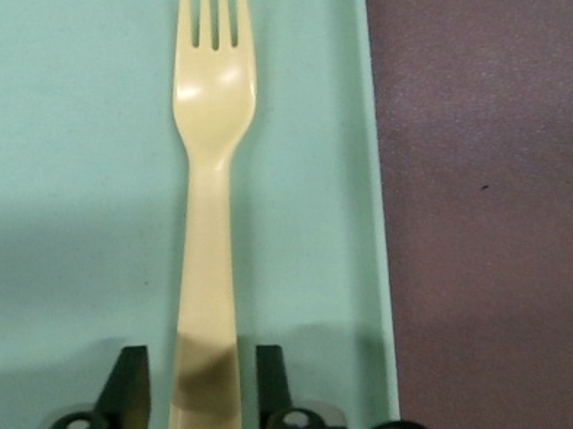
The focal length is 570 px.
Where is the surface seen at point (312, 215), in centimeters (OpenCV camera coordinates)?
(0.7, 0.0, 17.5)

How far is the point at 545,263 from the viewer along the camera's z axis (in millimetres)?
186

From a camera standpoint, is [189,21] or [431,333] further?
[431,333]

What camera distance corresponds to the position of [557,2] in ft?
0.59

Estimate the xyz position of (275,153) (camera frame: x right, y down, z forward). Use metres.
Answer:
(-0.004, -0.019, 0.173)

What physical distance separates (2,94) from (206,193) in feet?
0.24

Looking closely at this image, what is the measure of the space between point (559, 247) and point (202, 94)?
0.398ft

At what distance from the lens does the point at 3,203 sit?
16.9cm

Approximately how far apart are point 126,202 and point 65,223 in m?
0.02

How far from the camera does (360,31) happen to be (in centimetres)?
16.1

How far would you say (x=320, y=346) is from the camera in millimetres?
179

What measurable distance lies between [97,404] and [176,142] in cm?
7.9

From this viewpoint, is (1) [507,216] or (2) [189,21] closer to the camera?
(2) [189,21]

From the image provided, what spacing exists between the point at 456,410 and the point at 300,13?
13.4cm

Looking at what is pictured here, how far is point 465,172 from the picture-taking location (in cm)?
18.2

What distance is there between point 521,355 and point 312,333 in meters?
0.07

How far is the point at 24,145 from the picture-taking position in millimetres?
168

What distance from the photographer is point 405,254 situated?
0.599 ft

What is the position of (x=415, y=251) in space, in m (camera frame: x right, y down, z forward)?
(0.040, 0.011, 0.183)

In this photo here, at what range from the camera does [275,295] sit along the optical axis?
177 mm
